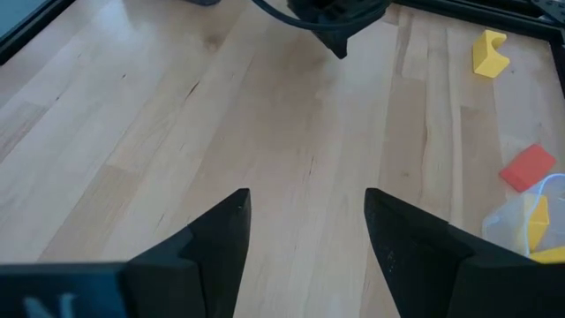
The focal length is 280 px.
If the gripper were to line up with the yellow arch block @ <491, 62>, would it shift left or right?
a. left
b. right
b

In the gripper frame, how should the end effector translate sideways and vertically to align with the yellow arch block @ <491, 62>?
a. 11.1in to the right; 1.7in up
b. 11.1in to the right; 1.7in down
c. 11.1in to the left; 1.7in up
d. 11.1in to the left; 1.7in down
a

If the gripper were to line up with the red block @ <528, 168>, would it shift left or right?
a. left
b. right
b

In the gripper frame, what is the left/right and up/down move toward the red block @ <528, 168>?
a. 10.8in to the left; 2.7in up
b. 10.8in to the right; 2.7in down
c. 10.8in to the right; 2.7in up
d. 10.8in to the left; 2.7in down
b

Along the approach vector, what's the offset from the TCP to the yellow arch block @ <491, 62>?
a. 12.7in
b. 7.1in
a

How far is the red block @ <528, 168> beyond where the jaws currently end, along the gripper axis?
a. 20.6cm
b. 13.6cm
a

